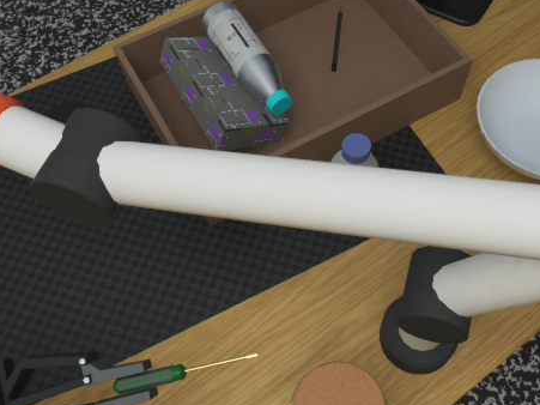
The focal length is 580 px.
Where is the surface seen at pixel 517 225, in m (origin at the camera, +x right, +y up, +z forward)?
(0.150, -0.014, 0.347)

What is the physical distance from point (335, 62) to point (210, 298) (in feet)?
1.242

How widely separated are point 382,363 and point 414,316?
15.6 cm

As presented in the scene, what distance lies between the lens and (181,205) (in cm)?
42.0

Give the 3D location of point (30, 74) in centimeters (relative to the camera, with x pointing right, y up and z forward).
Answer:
(-67.1, 35.7, 169.9)

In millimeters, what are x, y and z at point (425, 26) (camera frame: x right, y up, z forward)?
(207, 233, 775)

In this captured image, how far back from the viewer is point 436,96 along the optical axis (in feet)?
2.467

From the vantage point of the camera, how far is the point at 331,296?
0.664 meters

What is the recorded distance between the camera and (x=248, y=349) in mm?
641

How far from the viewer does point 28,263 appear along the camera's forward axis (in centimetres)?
71.2

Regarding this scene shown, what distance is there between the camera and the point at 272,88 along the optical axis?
0.717 metres

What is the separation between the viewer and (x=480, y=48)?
0.834 meters

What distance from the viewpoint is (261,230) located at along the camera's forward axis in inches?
28.04

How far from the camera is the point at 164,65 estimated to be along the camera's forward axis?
787 mm
